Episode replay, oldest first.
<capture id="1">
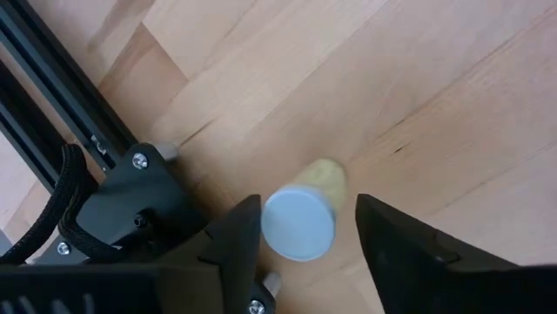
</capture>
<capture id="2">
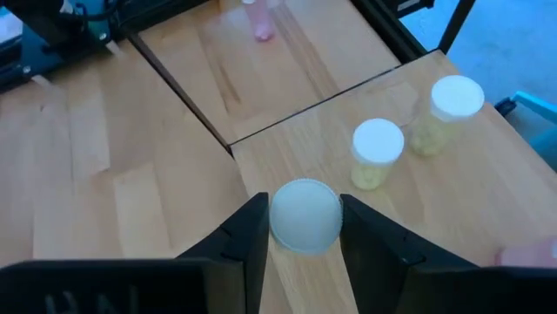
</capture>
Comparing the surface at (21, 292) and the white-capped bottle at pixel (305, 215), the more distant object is the white-capped bottle at pixel (305, 215).
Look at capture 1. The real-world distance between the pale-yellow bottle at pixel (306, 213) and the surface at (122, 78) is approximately 16.5 cm.
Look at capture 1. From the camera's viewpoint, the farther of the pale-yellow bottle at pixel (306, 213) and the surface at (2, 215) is the surface at (2, 215).
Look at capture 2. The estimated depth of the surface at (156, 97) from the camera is 34.0 cm.
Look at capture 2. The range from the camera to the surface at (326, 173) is 21.4 cm.
